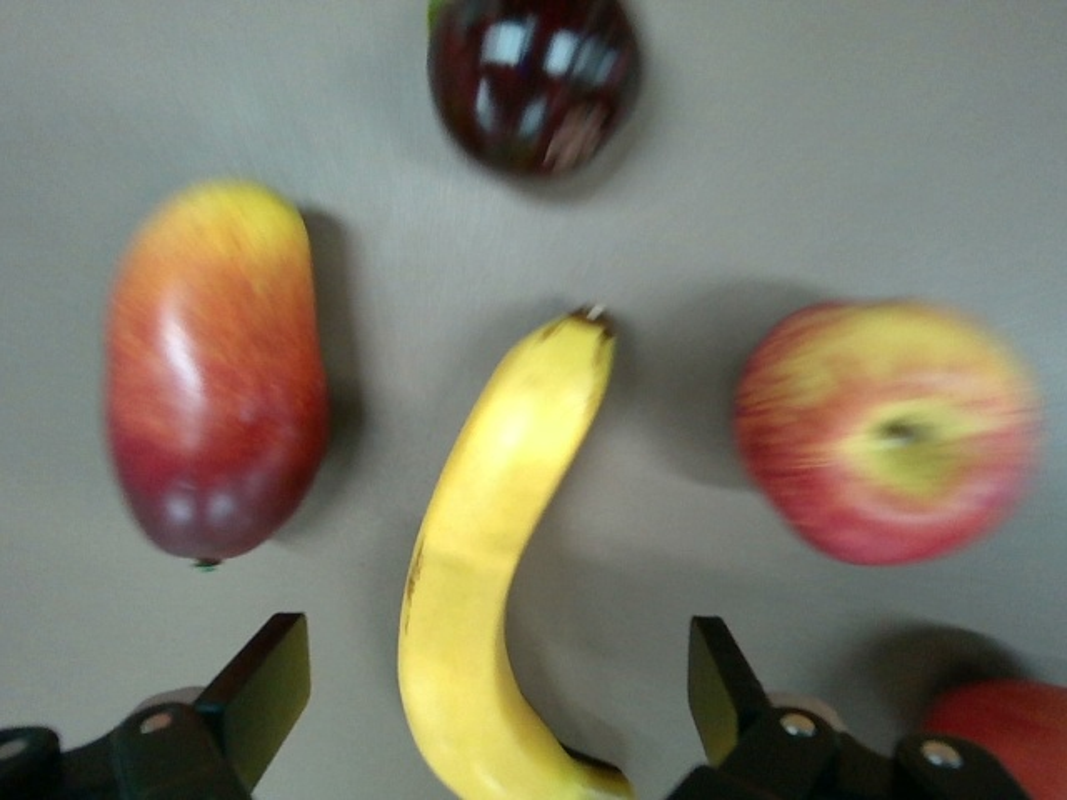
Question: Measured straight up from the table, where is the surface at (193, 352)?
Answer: 5.3 centimetres.

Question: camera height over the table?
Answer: 22.6 centimetres.

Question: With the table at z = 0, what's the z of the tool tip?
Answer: 7.8 centimetres.

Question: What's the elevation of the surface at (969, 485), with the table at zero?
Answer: 6.4 centimetres.

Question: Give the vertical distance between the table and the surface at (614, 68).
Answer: 4.2 centimetres.

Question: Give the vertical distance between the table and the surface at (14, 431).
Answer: 0.0 centimetres.

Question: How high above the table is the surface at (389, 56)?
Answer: 0.0 centimetres.

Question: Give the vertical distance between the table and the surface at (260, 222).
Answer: 3.8 centimetres.

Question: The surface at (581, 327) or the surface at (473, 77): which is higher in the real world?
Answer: The surface at (473, 77).

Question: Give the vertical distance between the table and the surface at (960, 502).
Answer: 6.4 centimetres.

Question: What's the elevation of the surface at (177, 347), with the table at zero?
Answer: 5.4 centimetres.

